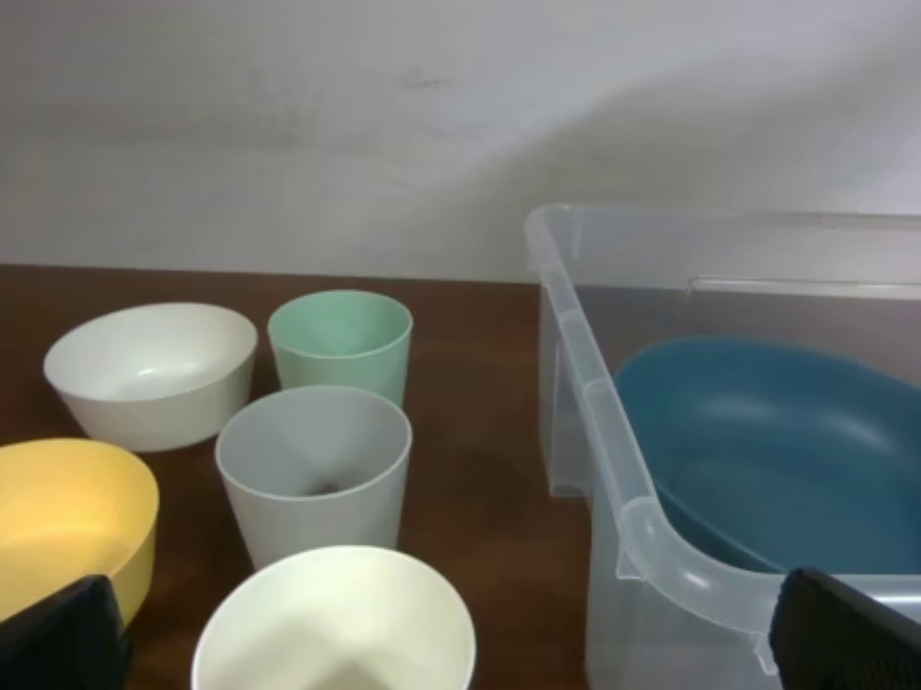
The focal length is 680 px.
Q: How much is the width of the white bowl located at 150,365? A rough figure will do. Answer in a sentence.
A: It's about 11 cm across.
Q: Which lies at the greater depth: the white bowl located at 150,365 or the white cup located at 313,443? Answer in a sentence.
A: It's the white bowl.
